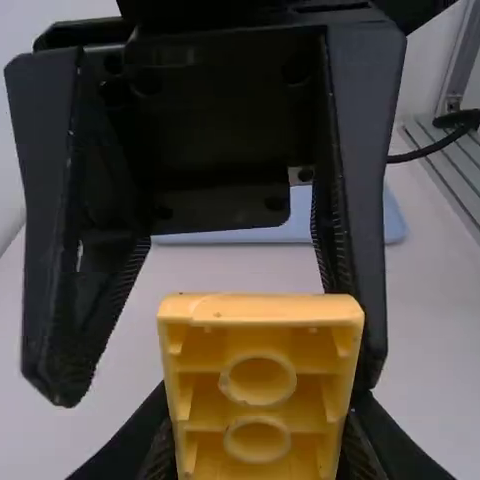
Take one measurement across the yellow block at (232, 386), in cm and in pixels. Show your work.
Real size ~ 3.2 cm
Edge pixels: (166, 386), (352, 386)
Apparent size = 352 - 166 = 186 px
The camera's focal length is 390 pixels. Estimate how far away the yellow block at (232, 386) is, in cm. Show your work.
Distance = focal length * real size / apparent size = 390 * 3.2 / 186 = 6.7 cm
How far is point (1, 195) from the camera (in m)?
0.554
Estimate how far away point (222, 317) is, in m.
0.063
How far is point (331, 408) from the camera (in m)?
0.071
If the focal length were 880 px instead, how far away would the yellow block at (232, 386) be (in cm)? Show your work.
Distance = focal length * real size / apparent size = 880 * 3.2 / 186 = 15.1 cm
